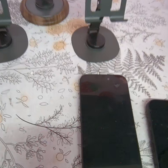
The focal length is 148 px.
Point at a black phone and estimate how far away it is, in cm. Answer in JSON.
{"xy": [107, 132], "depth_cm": 19.0}
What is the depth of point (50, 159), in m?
0.180
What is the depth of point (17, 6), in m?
0.292
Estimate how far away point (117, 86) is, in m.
0.218
